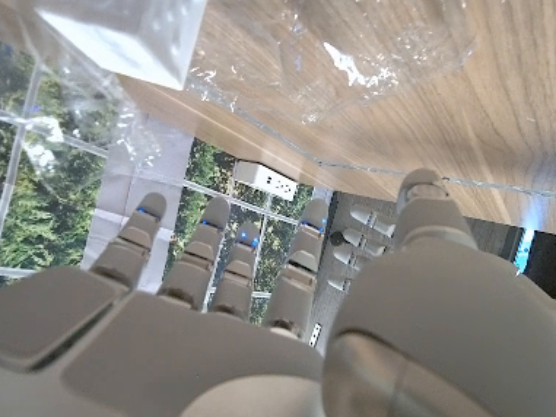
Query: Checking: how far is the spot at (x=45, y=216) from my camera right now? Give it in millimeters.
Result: The spot at (x=45, y=216) sits about 493 mm away.
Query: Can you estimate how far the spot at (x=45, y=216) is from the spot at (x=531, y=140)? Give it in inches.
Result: Straight line: 23.5 in.
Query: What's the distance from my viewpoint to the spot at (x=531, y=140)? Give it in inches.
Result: The spot at (x=531, y=140) sits about 9.6 in away.
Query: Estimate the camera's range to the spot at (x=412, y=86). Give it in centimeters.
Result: Somewhere near 22.5 cm.
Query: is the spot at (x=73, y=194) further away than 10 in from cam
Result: Yes
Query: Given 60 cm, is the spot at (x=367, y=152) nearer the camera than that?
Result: Yes
